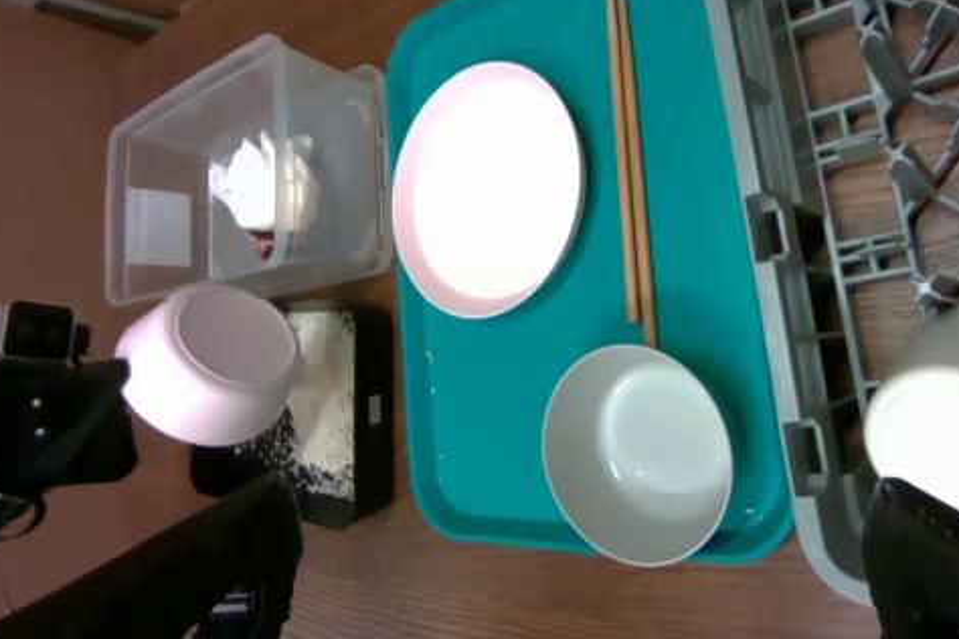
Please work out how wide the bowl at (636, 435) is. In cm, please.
11.1 centimeters
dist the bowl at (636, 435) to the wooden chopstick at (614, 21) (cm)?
26.9 centimeters
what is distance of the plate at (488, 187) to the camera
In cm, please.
49.3 centimeters
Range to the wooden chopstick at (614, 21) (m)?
0.433 meters
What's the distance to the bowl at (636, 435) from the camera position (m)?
0.407 meters
